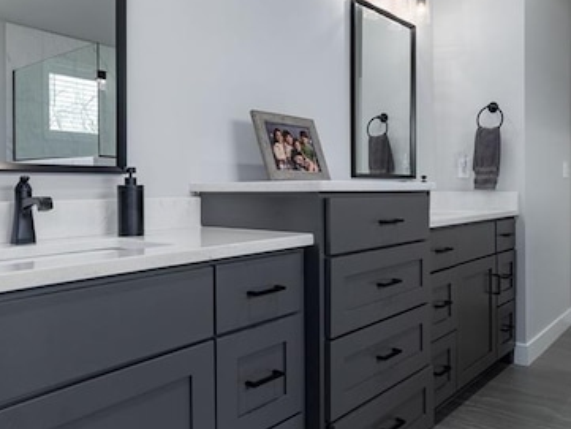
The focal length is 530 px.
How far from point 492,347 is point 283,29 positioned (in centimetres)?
194

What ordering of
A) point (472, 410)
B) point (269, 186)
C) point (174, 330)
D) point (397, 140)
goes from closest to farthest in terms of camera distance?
point (174, 330), point (269, 186), point (472, 410), point (397, 140)

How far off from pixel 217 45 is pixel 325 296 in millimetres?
1076

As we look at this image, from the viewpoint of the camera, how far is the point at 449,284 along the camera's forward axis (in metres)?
2.36

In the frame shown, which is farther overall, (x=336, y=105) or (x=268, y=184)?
(x=336, y=105)

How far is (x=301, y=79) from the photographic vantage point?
2447 mm

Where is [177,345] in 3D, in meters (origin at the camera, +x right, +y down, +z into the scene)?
(-0.24, 0.29, 1.26)

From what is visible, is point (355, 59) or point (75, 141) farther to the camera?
point (355, 59)

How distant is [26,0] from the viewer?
1585 mm

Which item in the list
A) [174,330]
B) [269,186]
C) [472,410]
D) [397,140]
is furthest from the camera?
[397,140]

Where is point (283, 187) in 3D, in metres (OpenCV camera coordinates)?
(0.00, -0.08, 1.64)

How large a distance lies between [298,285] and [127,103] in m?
0.82

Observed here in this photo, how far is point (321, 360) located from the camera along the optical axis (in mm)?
1592

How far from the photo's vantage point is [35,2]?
160 centimetres

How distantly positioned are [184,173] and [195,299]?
2.52 ft

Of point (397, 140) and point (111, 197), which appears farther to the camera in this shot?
point (397, 140)

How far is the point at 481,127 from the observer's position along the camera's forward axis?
3136 millimetres

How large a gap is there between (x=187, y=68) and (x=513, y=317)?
2.32 meters

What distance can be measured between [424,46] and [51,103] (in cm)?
243

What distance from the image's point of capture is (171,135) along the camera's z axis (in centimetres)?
193

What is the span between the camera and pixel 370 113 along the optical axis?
113 inches

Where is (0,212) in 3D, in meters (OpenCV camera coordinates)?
(-0.74, -0.01, 1.53)

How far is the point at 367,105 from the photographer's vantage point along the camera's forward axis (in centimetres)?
283
